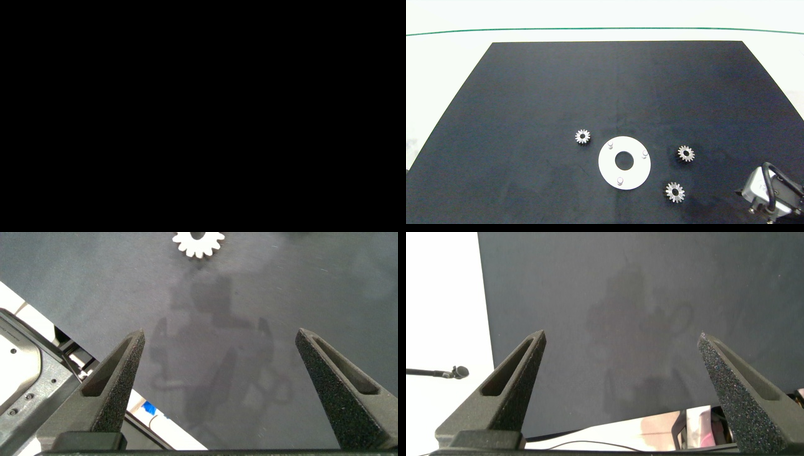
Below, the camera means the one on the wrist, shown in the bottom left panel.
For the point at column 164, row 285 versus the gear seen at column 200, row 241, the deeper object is the point at column 164, row 285.
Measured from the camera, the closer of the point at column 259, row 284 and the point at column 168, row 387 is the point at column 259, row 284.
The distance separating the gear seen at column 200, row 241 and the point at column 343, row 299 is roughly 5.8 in.
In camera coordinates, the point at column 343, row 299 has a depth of 7.7 in.
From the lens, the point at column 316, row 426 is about 9.4 in away.
